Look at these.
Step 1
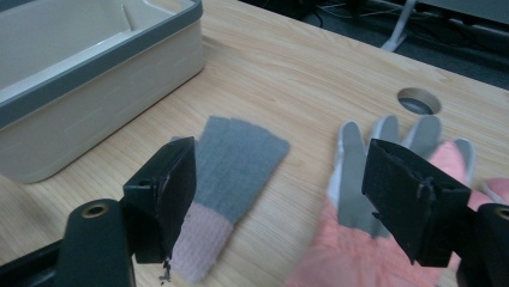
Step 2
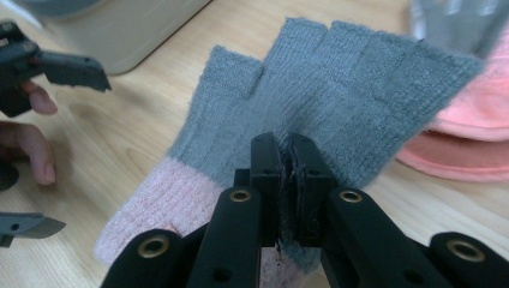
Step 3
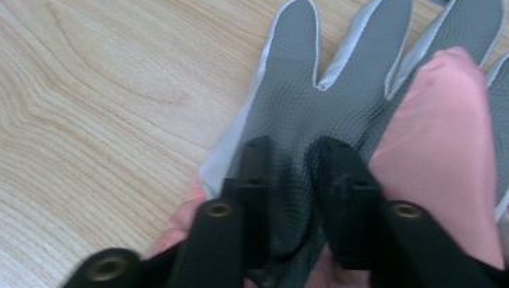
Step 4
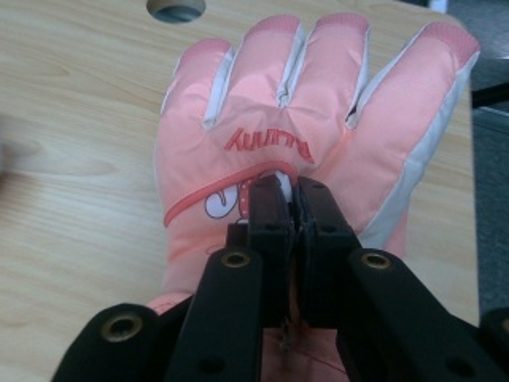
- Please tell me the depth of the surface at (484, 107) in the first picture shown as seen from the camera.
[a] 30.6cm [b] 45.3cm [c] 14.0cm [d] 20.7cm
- [a]
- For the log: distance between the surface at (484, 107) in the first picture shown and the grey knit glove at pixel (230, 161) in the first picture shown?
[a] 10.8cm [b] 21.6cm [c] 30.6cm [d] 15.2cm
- [c]
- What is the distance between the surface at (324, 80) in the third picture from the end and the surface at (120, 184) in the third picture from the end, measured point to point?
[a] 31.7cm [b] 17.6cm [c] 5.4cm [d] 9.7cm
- [b]
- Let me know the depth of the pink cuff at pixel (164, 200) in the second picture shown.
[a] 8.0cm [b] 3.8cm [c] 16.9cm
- [c]
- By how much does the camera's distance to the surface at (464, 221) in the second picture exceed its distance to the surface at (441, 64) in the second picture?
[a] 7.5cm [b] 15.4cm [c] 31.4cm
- [a]
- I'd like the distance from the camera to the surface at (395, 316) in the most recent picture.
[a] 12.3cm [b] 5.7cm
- [b]
